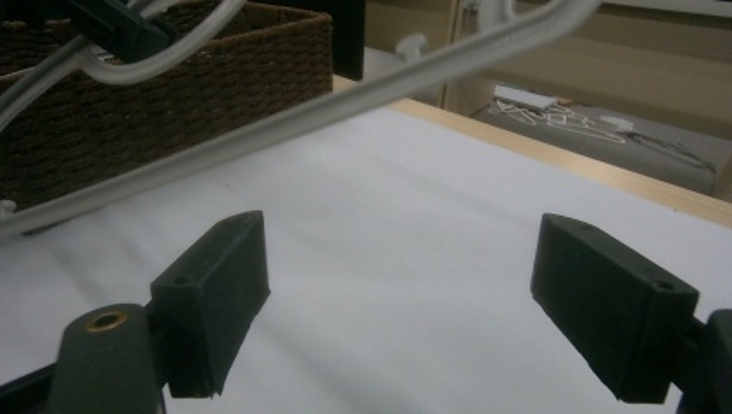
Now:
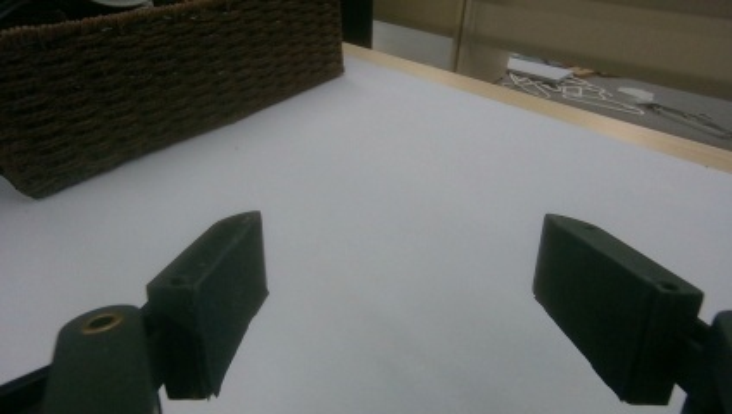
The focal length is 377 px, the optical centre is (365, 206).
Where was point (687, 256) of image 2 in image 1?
hidden
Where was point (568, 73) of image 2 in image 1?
[553, 101]
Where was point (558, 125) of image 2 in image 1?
[538, 165]
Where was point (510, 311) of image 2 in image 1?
[489, 356]
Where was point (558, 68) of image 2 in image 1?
[543, 96]
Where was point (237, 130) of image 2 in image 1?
[229, 166]
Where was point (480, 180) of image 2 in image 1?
[463, 221]
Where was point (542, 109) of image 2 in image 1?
[524, 148]
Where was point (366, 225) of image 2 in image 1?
[353, 266]
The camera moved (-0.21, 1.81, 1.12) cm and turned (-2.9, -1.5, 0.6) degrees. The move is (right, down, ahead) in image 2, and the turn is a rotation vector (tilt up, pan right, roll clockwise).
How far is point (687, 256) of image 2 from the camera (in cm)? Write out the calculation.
Same point in image 1: hidden, so can't triangulate
Estimated depth ~ 25.9 cm
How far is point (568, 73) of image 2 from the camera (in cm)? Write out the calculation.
Same point in image 1: (553, 101)
Lens distortion: small
Without the rotation = (553, 101) rotated by (2.9, 1.5, -0.6) degrees = (567, 76)
Shift in y = 76 - 73 = 3 px, too small to triangulate
Estimated depth ~ 210.1 cm
